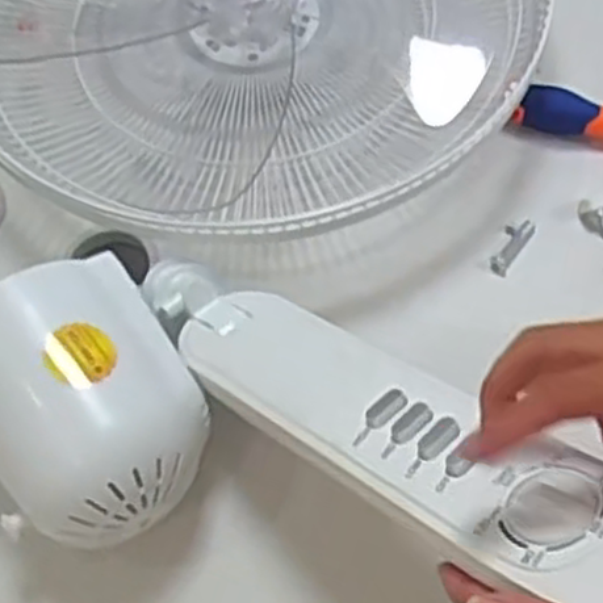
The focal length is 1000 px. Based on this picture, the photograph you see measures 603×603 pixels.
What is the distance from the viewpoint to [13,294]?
58.5 cm

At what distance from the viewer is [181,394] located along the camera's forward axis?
577 mm

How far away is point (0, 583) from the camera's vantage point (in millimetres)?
598

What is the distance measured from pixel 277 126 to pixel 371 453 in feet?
1.00

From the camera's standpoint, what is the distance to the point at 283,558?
592mm

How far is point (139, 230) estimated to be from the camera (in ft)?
2.08

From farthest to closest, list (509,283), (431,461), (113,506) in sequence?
(509,283) > (113,506) > (431,461)

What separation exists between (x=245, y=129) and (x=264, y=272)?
0.338ft

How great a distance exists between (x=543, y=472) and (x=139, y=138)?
0.39 meters

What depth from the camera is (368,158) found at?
70.0cm

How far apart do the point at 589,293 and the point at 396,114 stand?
0.18 m

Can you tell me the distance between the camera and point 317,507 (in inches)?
23.60

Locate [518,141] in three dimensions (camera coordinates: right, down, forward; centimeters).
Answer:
(16.1, -11.9, 72.9)

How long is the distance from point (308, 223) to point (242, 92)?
0.16 meters

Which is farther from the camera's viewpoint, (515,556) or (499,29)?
(499,29)

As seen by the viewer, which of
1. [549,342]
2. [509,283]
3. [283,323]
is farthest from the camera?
[509,283]

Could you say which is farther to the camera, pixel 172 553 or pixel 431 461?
pixel 172 553

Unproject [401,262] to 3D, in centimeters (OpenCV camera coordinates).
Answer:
(7.1, -2.8, 70.2)

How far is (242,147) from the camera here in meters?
0.70

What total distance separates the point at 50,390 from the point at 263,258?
0.630 feet

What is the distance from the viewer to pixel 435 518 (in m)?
0.46

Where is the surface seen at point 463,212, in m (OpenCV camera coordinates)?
(0.117, -0.065, 0.717)

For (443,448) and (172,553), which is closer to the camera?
(443,448)
